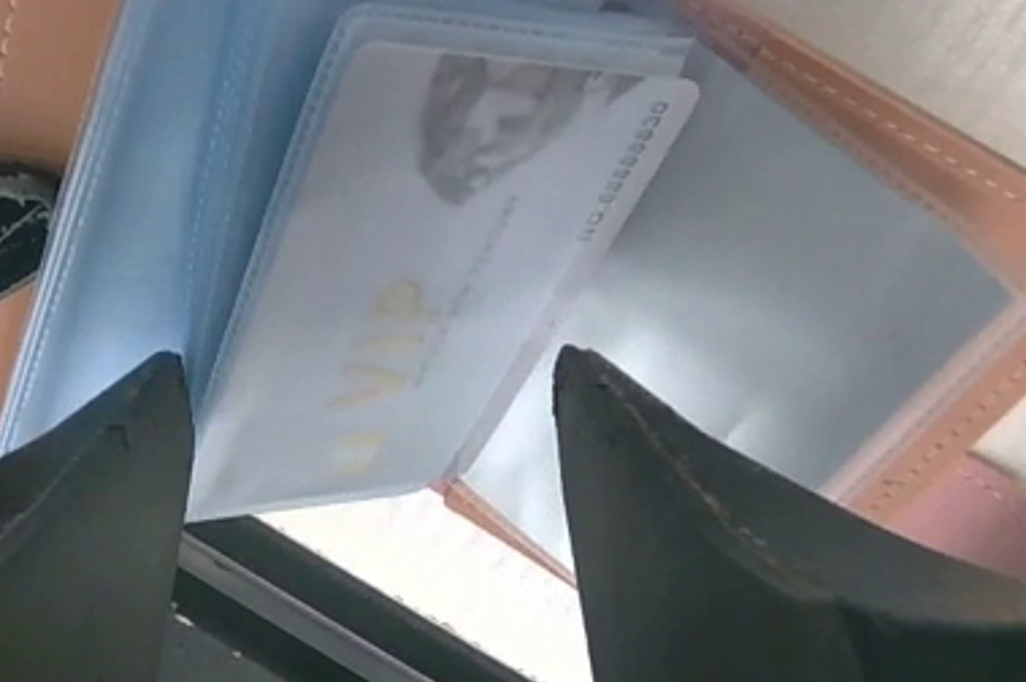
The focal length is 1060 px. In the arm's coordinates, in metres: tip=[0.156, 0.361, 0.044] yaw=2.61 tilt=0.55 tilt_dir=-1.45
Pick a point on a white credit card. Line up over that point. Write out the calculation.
White credit card: pixel (456, 190)
Where the gripper would land: (375, 371)
Error right in the image ≈ 0.011 m
Error up in the image ≈ 0.030 m
Image right, in the arm's axes = (cos(yaw), sin(yaw)) = (cos(2.61), sin(2.61)) = (-0.862, 0.507)
Image up, in the arm's axes = (-sin(yaw), cos(yaw)) = (-0.507, -0.862)
Move = error right × image right + error up × image up = 0.011 × (-0.862, 0.507) + 0.030 × (-0.507, -0.862) = (-0.025, -0.020) m
Goal = tip + move = (0.156, 0.361) + (-0.025, -0.020) = (0.131, 0.341) m
Length of the move = √((-0.025)² + (-0.020)²) = 0.032 m
Already lined up (within 0.02 m)? 0.032 ≥ 0.02, so no
